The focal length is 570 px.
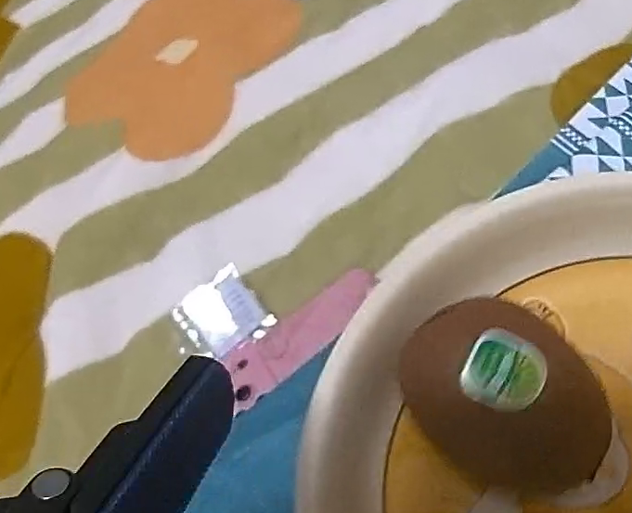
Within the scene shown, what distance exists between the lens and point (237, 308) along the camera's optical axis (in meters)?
0.438

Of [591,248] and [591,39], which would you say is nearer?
[591,248]

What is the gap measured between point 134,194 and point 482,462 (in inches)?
17.71

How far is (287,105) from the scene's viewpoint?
1.756ft

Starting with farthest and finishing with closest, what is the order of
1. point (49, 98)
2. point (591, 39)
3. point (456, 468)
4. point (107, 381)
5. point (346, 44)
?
point (49, 98), point (346, 44), point (591, 39), point (107, 381), point (456, 468)

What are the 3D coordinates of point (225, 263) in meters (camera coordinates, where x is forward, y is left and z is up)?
(0.465, 0.074, -0.007)

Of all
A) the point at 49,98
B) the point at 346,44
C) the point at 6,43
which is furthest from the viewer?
the point at 6,43

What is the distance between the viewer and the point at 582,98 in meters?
0.442

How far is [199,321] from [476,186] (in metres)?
0.240

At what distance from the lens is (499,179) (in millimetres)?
424

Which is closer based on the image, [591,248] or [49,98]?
[591,248]

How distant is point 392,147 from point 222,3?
317 mm

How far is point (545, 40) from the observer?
482 mm

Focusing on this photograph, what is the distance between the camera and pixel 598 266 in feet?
0.594

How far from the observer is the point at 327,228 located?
45.9 cm

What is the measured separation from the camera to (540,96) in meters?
0.453

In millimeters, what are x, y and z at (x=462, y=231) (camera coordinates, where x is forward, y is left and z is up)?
(173, -45, 8)

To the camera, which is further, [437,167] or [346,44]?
[346,44]

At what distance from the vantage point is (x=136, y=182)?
1.728 ft

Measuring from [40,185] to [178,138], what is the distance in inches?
6.41

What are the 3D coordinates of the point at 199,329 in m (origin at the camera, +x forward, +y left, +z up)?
(0.434, 0.092, -0.056)

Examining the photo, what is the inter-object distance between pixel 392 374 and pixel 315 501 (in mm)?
45

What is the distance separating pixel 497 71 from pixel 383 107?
0.109 metres
